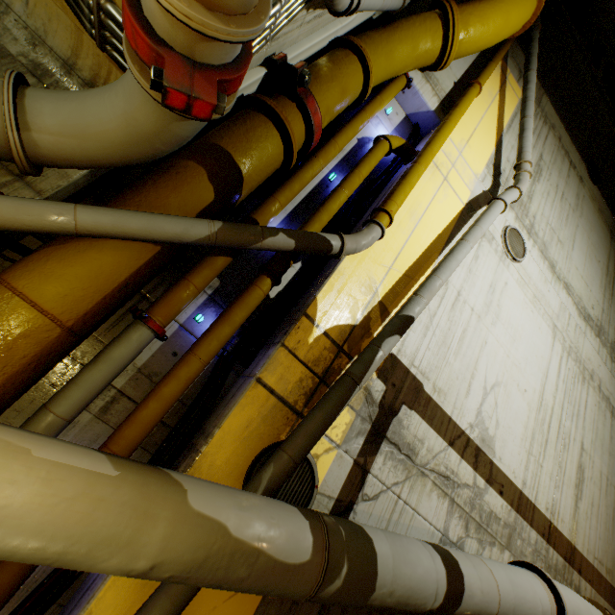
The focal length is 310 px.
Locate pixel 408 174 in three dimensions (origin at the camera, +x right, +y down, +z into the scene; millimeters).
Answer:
(1487, -1953, 4512)

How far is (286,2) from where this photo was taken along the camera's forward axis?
265 centimetres

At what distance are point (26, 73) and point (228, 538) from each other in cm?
395

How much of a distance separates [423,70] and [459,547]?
8.08 metres

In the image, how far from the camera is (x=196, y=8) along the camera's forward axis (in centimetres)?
132

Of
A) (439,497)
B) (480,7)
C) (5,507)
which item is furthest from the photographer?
(480,7)

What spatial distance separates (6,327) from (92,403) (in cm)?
105

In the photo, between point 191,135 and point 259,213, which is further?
point 259,213

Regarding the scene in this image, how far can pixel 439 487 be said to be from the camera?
4242mm

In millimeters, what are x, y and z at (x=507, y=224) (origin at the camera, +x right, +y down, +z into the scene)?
(4306, -1787, 6609)

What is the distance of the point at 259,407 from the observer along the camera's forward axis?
10.4 feet

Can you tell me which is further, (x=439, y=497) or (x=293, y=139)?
(x=439, y=497)

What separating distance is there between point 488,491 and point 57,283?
6.08 meters

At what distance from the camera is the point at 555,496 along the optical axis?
569 cm

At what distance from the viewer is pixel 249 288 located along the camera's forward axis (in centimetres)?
341

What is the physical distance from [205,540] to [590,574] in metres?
8.18

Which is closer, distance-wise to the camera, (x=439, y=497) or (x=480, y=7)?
(x=439, y=497)

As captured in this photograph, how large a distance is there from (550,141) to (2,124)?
11747mm

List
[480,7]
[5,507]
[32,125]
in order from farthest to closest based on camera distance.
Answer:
[480,7]
[32,125]
[5,507]

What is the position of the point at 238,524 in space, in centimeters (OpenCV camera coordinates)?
(-40, 125, 177)

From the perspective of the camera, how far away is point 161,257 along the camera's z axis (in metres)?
2.84

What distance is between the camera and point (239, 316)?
3266 millimetres

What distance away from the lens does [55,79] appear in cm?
272
